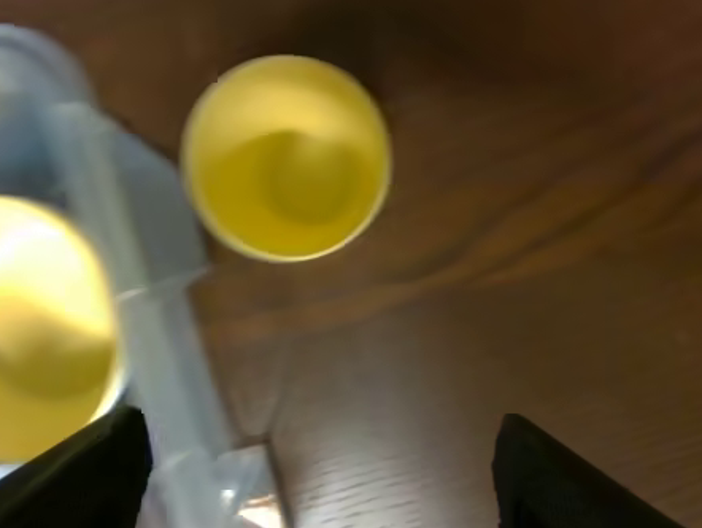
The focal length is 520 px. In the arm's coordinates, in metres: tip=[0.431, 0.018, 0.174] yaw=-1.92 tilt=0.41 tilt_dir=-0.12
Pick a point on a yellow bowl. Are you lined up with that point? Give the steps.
Yellow bowl: pixel (285, 139)
Where the gripper would land: (349, 320)
Error right in the picture ≈ -0.034 m
Error up in the picture ≈ 0.094 m
Picture right, in the arm's axes = (cos(yaw), sin(yaw)) = (cos(-1.92), sin(-1.92)) = (-0.342, -0.940)
Picture up, in the arm's axes = (-sin(yaw), cos(yaw)) = (0.940, -0.342)
Move = error right · picture right + error up · picture up = -0.034 · (-0.342, -0.940) + 0.094 · (0.940, -0.342) = (0.100, 0.000) m
New position = tip + move = (0.431, 0.018) + (0.100, 0.000) = (0.531, 0.018) m
Length of the move = √(0.100² + 0.000²) = 0.100 m
Lined up (within 0.02 m)? 0.100 ≥ 0.02, so no
